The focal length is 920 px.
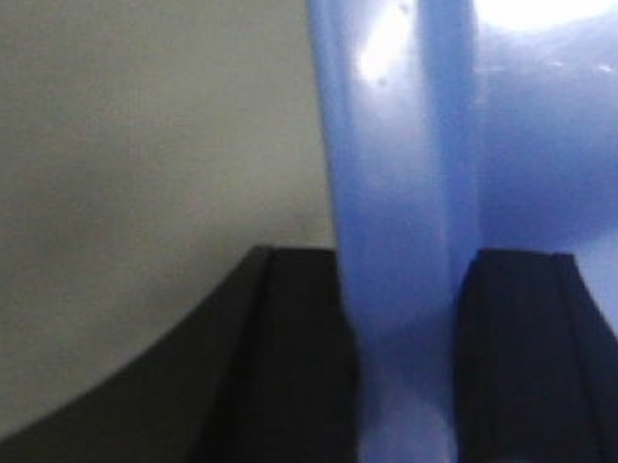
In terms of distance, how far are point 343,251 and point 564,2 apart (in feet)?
0.182

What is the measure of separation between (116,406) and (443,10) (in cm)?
6.9

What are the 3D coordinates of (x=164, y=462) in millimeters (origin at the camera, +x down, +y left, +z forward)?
(17, 11, 73)

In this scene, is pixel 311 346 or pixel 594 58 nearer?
pixel 311 346

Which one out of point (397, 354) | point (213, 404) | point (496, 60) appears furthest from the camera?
point (496, 60)

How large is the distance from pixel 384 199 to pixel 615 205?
5.9 cm

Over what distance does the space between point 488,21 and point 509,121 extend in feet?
0.052

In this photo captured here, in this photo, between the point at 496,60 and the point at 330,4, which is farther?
the point at 496,60

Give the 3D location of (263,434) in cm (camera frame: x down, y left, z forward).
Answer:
(1.8, 0.4, 8.6)

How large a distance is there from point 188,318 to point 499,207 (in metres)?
0.061

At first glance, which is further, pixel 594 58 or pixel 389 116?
pixel 594 58

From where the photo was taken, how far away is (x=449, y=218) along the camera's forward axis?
0.102 metres

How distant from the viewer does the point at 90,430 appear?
7.8cm

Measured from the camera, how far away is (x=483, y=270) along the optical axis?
10.4 centimetres

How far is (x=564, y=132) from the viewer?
0.136 m

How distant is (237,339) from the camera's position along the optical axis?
9.3 cm

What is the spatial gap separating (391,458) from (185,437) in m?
0.040

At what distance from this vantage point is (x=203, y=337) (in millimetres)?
94

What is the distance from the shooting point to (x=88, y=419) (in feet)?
0.261

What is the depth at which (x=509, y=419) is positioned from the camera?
0.080 m

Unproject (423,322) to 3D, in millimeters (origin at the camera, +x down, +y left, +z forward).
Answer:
(10, -13, 104)

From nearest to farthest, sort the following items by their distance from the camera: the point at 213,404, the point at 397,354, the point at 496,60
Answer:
the point at 213,404
the point at 397,354
the point at 496,60

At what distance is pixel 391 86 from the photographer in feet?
0.319
